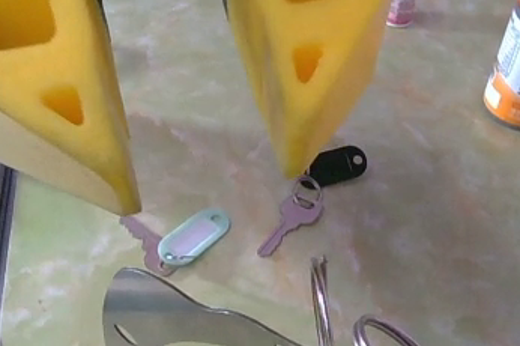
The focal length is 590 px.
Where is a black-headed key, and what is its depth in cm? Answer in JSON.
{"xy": [335, 166], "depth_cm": 38.4}
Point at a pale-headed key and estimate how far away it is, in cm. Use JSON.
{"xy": [187, 235], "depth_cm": 34.2}
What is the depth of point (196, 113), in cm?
42.2
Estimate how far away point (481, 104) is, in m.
0.46
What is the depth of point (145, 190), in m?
0.37
